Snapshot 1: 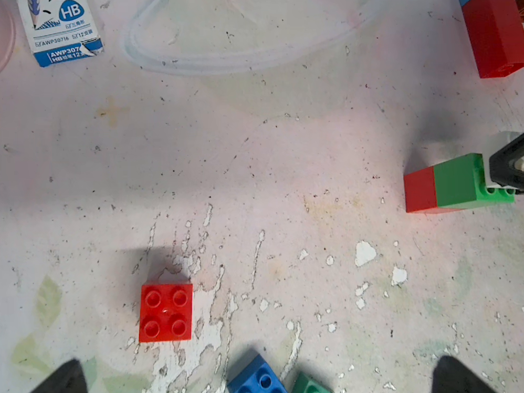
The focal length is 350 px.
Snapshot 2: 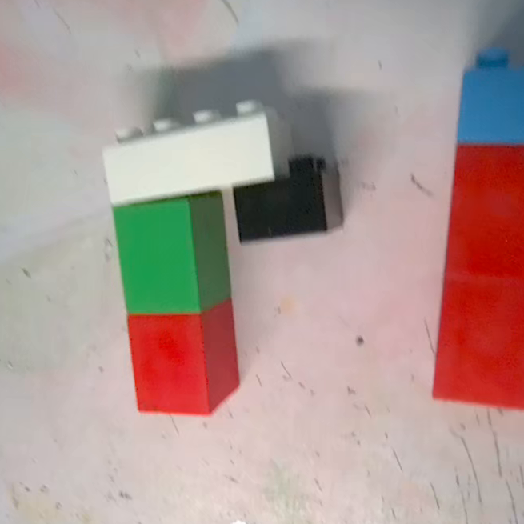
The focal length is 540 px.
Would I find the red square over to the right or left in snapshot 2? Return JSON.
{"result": "left"}
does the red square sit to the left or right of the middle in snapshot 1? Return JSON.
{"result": "left"}
